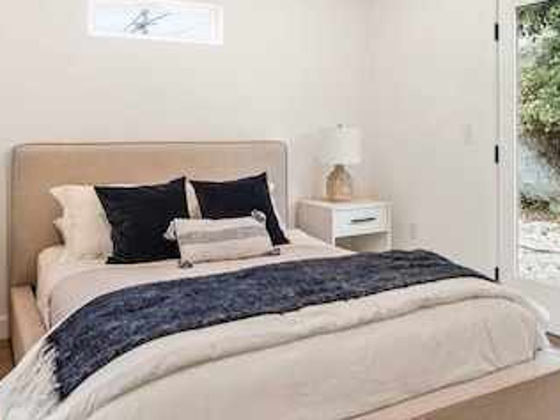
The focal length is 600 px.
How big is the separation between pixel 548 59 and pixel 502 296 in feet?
6.09

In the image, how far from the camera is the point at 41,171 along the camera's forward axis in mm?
3498

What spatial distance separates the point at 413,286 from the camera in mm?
2200

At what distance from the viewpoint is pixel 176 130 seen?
4053 millimetres

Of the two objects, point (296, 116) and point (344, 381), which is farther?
point (296, 116)

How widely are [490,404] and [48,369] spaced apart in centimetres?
140

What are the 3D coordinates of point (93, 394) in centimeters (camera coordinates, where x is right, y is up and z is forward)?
(-45, -45, 146)

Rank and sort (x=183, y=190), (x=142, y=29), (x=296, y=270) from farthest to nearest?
(x=142, y=29)
(x=183, y=190)
(x=296, y=270)

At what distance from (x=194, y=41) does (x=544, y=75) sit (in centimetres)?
222

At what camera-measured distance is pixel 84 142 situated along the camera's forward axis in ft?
12.2

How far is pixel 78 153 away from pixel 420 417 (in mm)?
2609

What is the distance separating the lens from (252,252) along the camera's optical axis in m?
3.01

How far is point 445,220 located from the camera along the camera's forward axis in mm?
4173

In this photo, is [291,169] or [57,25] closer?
[57,25]

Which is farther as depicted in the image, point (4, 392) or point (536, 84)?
point (536, 84)

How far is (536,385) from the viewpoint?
2.05 meters

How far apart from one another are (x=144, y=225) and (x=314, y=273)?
3.47 feet

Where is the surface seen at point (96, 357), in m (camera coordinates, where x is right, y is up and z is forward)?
(-0.50, -0.40, 1.65)

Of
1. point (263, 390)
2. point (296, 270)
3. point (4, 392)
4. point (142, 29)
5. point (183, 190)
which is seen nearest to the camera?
point (263, 390)

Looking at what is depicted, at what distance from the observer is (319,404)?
1696mm

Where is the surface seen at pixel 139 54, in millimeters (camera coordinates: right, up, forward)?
(-896, 992, 3916)

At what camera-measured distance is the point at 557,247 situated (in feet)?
11.4

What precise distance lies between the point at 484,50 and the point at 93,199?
2.55 meters
